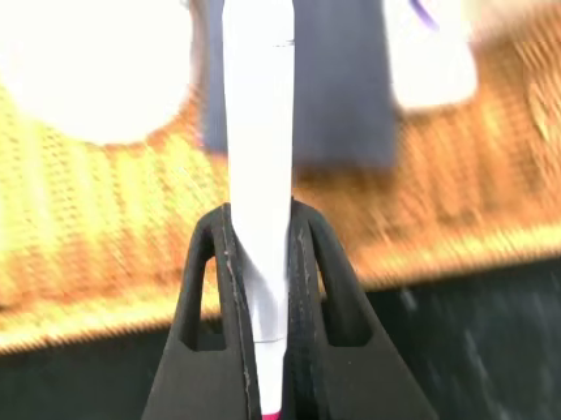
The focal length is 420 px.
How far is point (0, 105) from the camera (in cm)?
24.2
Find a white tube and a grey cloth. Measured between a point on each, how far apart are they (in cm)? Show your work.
White tube: pixel (258, 20), depth ≈ 8.6 cm
Grey cloth: pixel (345, 112), depth ≈ 18.4 cm
Offset across the image ≈ 4.7 cm
Depth offset = 18.4 - 8.6 = 9.8 cm
Straight-line distance = sqrt(offset across the image^2 + depth offset^2) = sqrt(4.7^2 + 9.8^2) = 10.9 cm
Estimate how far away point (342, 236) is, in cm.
23.5
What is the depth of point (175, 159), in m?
0.24
